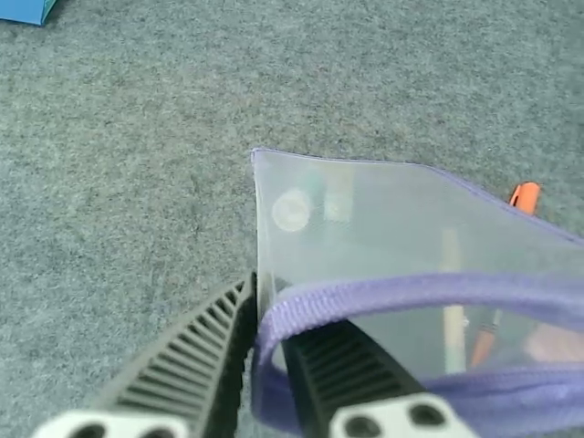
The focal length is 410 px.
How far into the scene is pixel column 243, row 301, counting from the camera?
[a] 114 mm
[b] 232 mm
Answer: a
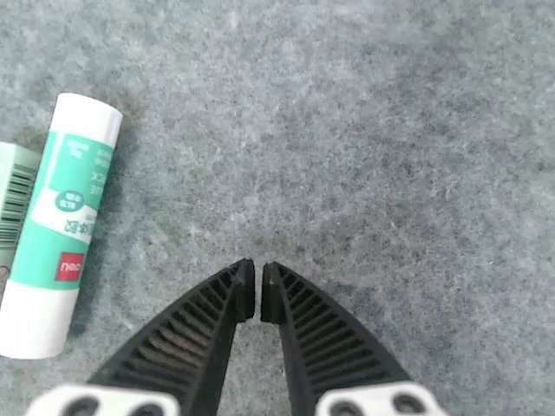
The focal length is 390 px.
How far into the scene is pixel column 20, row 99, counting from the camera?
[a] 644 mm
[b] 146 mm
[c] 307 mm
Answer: b
